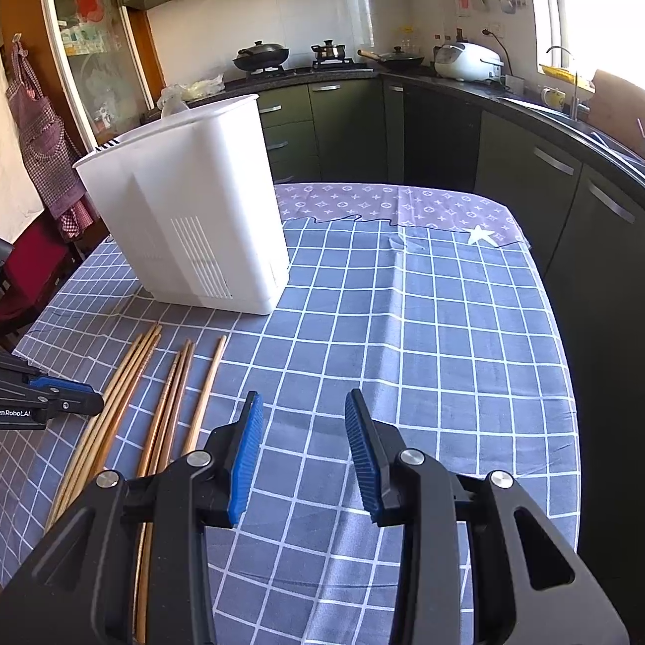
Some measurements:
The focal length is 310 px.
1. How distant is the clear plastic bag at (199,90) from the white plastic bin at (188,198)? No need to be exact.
Best guess: 180 cm.
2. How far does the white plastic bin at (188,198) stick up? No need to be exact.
It stands 16 cm high.
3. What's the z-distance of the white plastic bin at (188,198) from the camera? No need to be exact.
16 cm or so.
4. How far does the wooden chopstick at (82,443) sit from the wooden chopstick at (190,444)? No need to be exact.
Best guess: 10 cm.
